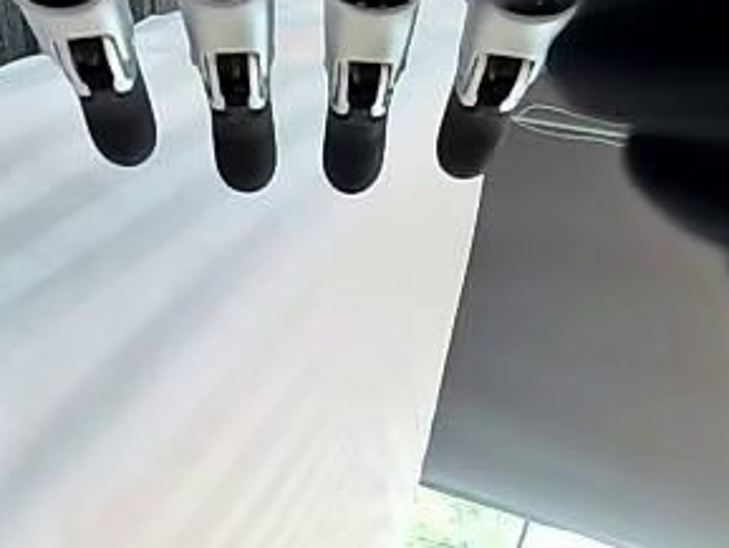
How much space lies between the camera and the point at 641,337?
1.43 m

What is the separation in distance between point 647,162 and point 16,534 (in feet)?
0.66

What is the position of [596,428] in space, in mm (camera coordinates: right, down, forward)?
(459, 307, 1545)

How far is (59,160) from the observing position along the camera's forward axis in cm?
34.9

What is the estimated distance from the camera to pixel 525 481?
1666 millimetres

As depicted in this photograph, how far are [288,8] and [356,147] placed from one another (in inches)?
20.44

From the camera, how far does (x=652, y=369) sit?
145.1 cm

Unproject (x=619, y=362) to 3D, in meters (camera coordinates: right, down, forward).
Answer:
(0.474, 0.167, 1.468)

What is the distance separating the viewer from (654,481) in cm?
154.8

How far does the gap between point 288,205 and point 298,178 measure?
0.094ft

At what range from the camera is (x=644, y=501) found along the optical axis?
5.181 ft

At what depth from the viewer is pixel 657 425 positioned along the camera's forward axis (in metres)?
1.49

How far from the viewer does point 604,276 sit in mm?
1407

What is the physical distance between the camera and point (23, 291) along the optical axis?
0.27 metres

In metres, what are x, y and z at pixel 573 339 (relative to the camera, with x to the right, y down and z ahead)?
(0.392, 0.125, 1.480)
